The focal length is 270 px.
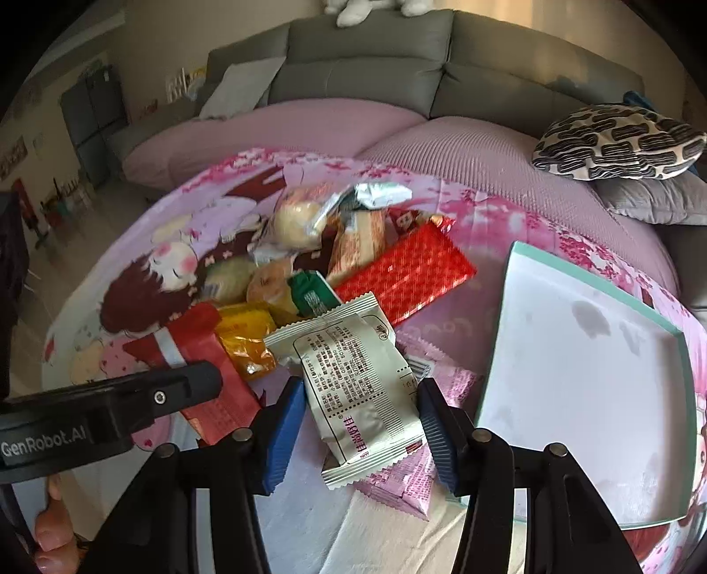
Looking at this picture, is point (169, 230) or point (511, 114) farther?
point (511, 114)

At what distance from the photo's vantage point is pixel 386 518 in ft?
0.42

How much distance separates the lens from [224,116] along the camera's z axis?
0.87 m

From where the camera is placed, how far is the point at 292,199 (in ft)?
0.79

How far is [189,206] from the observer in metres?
0.32

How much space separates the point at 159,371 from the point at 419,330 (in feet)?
0.58

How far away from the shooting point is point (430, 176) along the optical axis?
1.202 ft

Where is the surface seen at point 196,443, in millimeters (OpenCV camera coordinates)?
(-118, 96, 156)

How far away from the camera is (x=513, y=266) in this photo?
0.779ft

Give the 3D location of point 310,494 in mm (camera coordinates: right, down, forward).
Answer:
(-29, 114, 139)

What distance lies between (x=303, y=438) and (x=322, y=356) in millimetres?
81

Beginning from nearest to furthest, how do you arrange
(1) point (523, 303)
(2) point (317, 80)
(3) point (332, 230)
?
1. (1) point (523, 303)
2. (3) point (332, 230)
3. (2) point (317, 80)

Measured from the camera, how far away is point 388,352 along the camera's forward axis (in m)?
0.12

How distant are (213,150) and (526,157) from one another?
816mm

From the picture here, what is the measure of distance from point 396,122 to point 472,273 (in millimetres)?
687

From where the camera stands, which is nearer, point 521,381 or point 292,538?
point 292,538

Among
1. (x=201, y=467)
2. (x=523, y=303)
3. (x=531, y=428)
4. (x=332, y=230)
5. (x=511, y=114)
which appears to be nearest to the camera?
(x=201, y=467)

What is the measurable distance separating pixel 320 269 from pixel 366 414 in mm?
169

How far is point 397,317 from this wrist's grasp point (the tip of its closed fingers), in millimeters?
81

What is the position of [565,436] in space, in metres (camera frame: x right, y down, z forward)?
(0.155, 0.093, 0.143)

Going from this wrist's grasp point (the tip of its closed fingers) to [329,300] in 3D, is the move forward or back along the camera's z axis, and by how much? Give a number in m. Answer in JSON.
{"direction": "forward", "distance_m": 0.042}

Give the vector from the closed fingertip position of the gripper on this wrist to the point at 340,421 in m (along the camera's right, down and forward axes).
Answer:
(-0.009, 0.010, -0.019)

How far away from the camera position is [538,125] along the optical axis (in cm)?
55.4

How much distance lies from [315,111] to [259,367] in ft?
2.77

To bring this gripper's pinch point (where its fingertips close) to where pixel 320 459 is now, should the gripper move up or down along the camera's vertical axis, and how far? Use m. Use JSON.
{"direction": "down", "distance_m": 0.058}

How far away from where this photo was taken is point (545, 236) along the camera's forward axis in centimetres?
27.2

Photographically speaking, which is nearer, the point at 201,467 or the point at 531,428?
the point at 201,467
